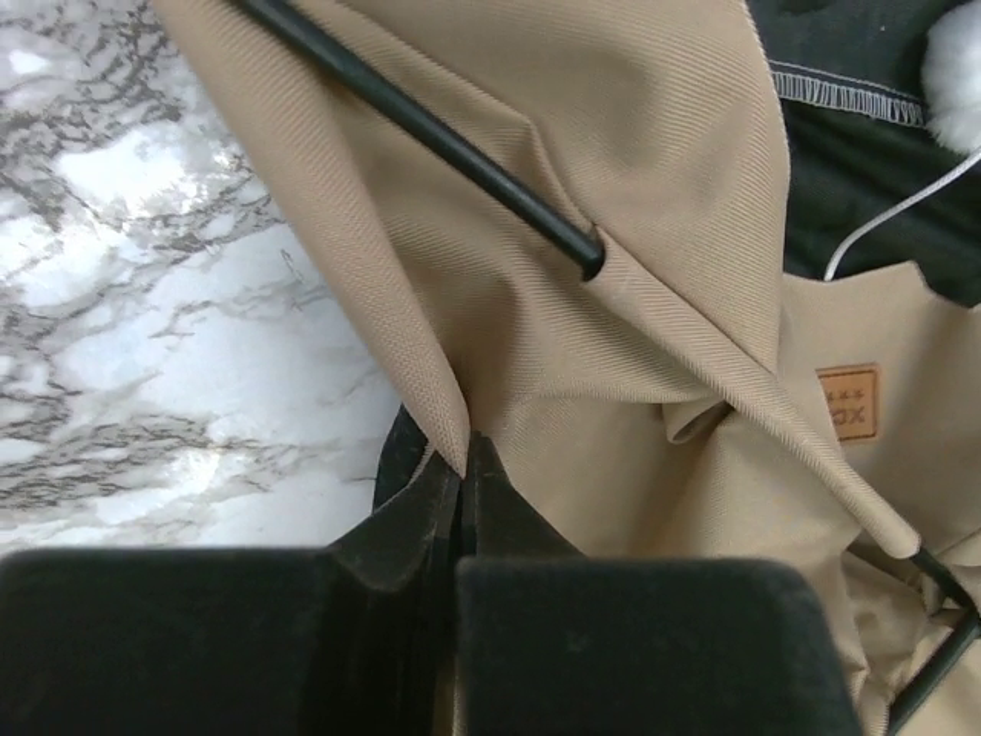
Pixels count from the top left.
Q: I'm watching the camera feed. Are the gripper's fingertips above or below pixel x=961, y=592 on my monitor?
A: In the image, the gripper's fingertips are above pixel x=961, y=592.
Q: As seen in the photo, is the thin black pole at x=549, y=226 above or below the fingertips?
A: In the photo, the thin black pole at x=549, y=226 is above the fingertips.
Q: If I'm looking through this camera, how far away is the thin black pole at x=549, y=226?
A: Maybe 13.9 cm.
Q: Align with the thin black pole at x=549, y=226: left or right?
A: Going by the photo, right.
